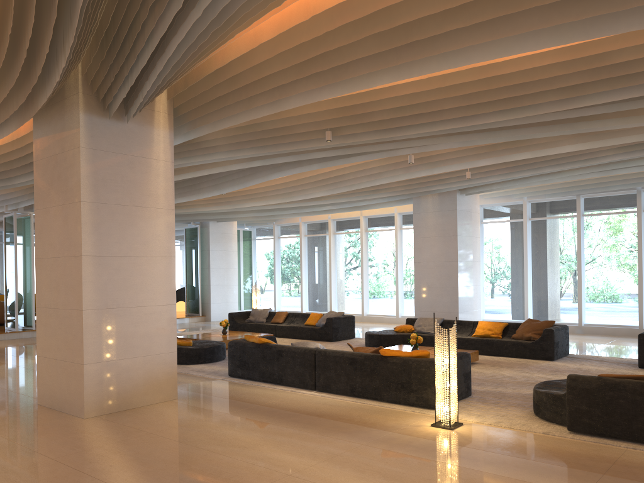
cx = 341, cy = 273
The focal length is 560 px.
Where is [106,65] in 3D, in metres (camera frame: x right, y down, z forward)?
(-2.43, -2.16, 5.77)

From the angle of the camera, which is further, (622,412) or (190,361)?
(190,361)

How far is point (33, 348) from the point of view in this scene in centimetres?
1296

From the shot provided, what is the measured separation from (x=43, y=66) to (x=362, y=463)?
5.23m

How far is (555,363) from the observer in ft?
31.6

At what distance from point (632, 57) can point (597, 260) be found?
30.4 feet

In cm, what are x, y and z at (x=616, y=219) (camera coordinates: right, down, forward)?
(677, -134, 1375)

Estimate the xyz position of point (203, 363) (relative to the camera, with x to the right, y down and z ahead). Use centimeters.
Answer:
(-252, 164, 1017)

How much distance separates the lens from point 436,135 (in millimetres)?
8125

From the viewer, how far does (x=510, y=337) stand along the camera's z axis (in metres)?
10.8

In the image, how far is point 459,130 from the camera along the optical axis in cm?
748

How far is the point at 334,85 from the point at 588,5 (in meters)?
2.54

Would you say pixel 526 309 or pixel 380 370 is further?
pixel 526 309

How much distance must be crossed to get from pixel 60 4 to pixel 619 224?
42.1 feet

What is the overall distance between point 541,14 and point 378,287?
14.0 metres

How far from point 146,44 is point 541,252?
12.4 metres

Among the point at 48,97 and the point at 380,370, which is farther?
the point at 380,370

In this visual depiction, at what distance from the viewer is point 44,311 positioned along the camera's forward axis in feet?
23.0

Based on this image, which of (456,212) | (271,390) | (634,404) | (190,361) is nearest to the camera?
(634,404)

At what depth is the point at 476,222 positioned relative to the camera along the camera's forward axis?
14354 mm

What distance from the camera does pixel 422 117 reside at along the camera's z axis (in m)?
7.32

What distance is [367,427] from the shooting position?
5880 millimetres

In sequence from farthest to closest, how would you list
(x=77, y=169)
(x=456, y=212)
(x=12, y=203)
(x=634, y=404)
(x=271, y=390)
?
(x=12, y=203) > (x=456, y=212) > (x=271, y=390) > (x=77, y=169) > (x=634, y=404)
